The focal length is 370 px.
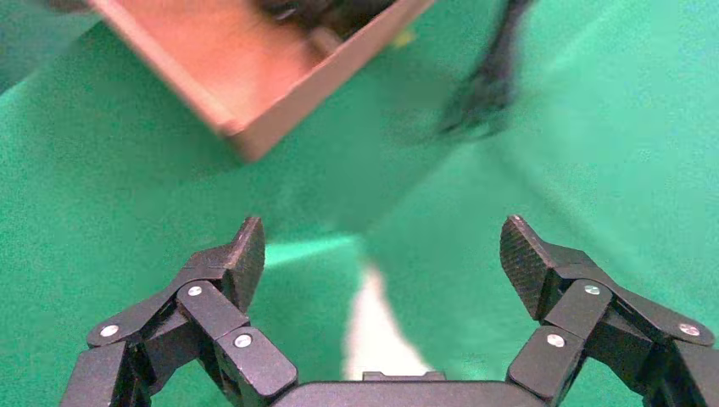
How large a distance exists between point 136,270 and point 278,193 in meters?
0.099

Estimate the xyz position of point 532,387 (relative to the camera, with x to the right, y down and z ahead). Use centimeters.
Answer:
(3.4, 3.6, 7.3)

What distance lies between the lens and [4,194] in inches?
9.26

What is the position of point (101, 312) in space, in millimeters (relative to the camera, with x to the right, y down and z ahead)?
(-157, 63, 222)

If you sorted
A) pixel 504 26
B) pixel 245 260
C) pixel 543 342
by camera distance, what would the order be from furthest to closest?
pixel 504 26
pixel 245 260
pixel 543 342

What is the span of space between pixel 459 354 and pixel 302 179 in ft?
0.465

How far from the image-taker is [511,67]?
0.754ft

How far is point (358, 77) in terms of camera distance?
24.4 centimetres

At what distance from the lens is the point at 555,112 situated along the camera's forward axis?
235 millimetres

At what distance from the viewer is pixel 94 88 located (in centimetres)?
24.7

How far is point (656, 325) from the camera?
9.3cm

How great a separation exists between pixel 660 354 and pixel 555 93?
190mm

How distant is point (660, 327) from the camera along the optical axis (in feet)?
0.303

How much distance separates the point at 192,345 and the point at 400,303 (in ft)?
0.451

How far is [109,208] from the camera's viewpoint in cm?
23.3

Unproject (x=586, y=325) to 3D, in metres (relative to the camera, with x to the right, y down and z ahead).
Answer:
(0.056, 0.029, 0.090)

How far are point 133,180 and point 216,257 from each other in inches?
5.97

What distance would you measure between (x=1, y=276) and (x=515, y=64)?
34.6 centimetres

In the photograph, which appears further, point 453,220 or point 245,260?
point 453,220

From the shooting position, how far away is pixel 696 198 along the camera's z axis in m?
0.225

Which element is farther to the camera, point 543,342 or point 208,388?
point 208,388

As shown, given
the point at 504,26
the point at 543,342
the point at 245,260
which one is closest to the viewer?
the point at 543,342

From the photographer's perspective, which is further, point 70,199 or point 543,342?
point 70,199
